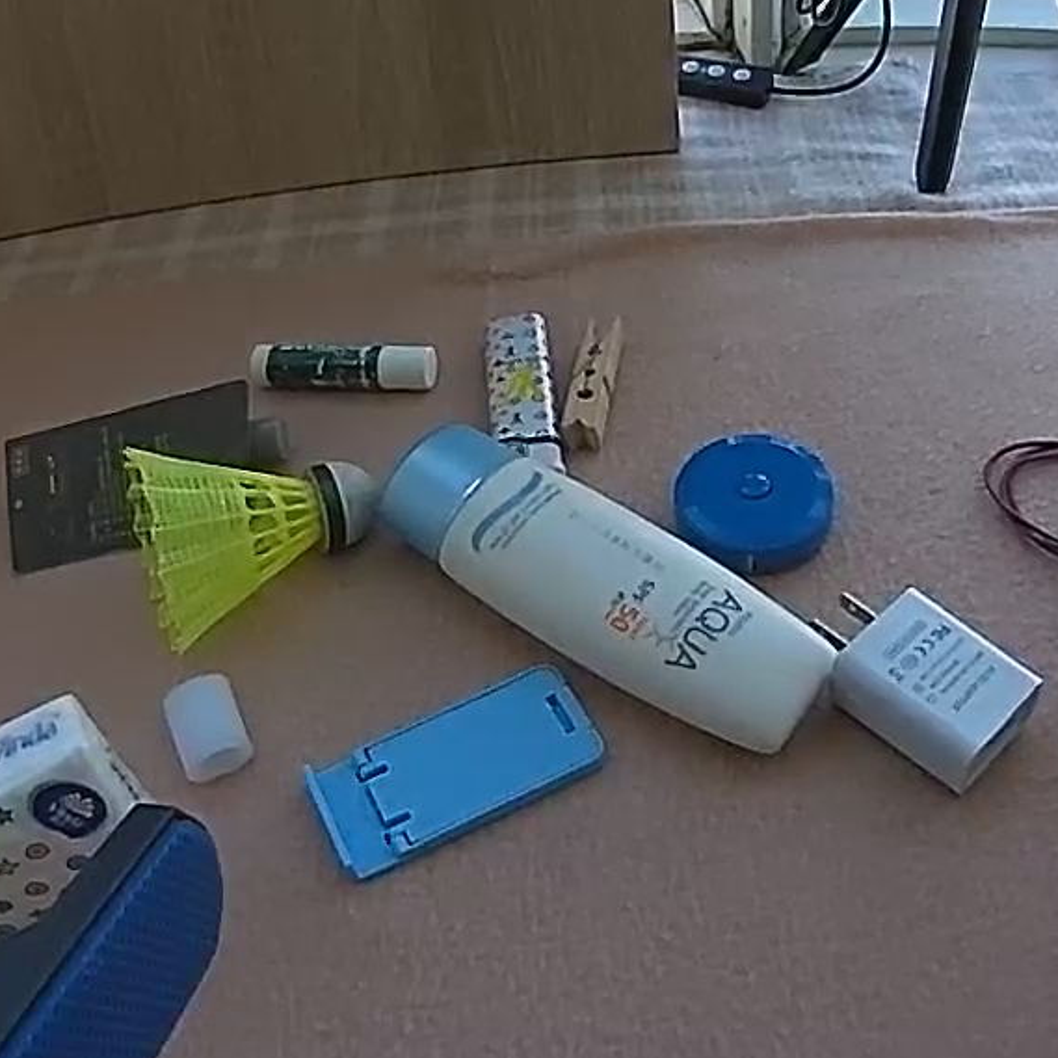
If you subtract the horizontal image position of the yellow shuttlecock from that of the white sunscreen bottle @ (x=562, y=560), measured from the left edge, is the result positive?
yes

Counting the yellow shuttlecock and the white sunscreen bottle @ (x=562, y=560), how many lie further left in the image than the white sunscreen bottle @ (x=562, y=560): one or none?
one

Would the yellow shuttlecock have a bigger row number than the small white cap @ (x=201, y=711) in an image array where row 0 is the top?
no

